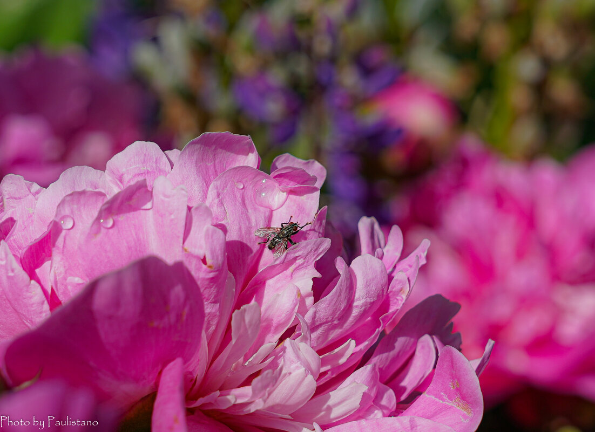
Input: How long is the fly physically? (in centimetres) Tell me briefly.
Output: I make the fly about 1.1 centimeters.
